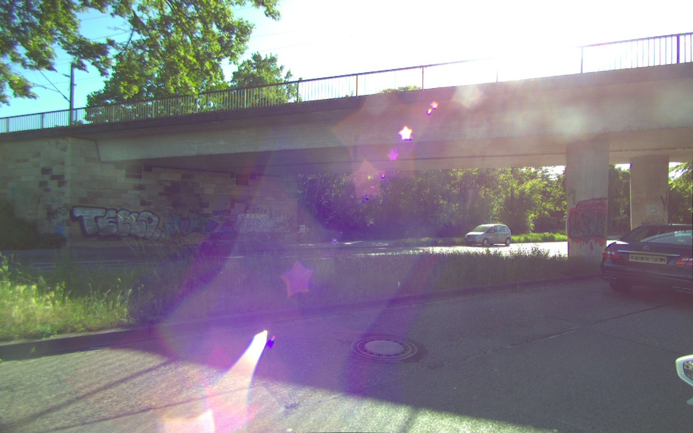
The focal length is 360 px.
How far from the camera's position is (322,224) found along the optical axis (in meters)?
33.5

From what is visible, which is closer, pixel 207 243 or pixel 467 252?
pixel 467 252

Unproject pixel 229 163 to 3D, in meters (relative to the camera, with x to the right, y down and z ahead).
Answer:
(-6.94, -3.09, 20.64)

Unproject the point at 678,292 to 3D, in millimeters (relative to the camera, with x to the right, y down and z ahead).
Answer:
(5402, 1160, 5824)

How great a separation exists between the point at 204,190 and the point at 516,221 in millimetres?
36932

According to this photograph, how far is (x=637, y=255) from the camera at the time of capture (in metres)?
5.73

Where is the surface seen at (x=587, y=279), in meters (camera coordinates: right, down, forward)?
(4.55, 1.11, 6.78)

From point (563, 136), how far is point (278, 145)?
1149 centimetres

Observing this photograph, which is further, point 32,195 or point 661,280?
point 32,195

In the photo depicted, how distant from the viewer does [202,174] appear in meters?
21.7

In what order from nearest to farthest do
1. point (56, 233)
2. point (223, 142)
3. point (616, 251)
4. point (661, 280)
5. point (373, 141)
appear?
point (661, 280) → point (616, 251) → point (373, 141) → point (223, 142) → point (56, 233)

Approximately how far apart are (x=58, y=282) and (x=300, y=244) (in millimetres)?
16079

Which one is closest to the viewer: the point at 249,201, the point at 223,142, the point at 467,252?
the point at 467,252

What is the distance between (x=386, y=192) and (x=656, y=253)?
33.0 metres

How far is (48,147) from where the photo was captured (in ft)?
62.1

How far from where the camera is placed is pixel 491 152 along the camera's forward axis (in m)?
16.9

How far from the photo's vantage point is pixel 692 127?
11.9m

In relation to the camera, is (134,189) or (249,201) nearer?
(134,189)

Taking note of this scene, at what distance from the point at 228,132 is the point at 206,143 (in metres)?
1.36

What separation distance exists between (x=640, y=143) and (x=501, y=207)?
32.5 meters

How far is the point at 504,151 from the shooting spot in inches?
630

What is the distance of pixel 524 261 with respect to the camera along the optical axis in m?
9.15

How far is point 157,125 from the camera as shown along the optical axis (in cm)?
1681
